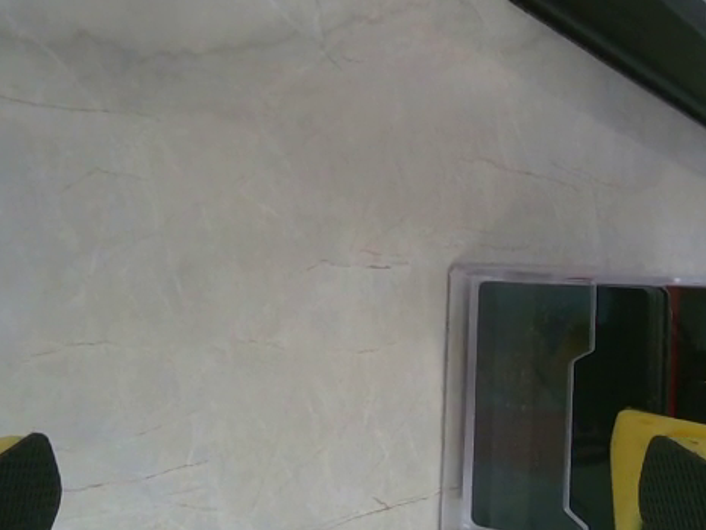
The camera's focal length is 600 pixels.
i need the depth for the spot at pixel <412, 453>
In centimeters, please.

Roughly 20.7 centimeters from the viewpoint.

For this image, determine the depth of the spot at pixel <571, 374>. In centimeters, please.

20.1 centimeters, roughly.

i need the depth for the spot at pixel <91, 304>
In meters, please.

About 0.143 meters from the camera.

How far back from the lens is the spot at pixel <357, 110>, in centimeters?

Roughly 18.9 centimeters from the viewpoint.

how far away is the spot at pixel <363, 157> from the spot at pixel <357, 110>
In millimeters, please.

Looks like 15 millimeters.

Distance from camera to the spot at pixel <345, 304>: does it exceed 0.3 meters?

No

